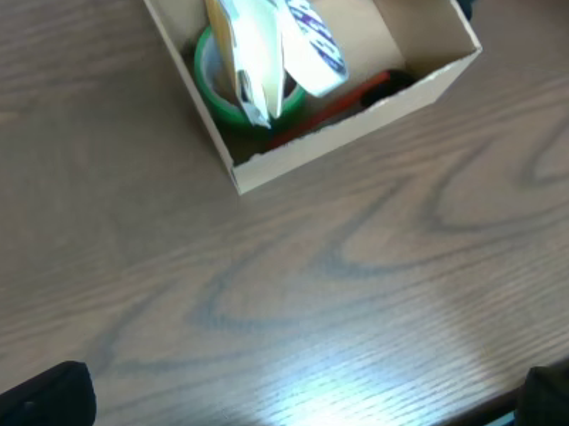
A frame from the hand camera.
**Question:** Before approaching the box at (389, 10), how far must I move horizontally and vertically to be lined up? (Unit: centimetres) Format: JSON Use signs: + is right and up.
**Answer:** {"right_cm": 7.5, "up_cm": 6.5}

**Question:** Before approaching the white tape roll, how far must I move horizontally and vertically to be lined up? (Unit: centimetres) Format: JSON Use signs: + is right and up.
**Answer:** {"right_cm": 0.8, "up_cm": 3.4}

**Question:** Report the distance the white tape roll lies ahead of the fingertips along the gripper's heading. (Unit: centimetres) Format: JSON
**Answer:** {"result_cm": 27.5}

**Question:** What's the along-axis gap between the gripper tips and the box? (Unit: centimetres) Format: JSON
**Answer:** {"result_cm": 37.1}

